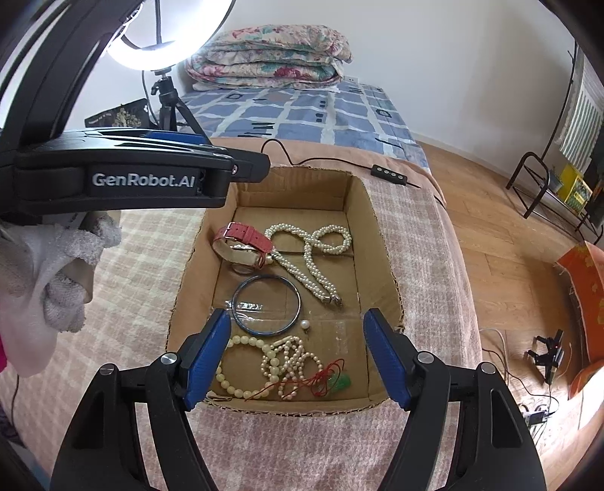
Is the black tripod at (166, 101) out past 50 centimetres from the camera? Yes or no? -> No.
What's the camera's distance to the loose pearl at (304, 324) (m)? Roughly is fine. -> 0.21 metres.
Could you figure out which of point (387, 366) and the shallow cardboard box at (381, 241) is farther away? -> The shallow cardboard box at (381, 241).
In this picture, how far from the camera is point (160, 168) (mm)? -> 65 millimetres.
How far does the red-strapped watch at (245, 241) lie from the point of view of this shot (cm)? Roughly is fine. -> 21 centimetres.
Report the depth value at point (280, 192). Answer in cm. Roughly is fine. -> 30 centimetres.
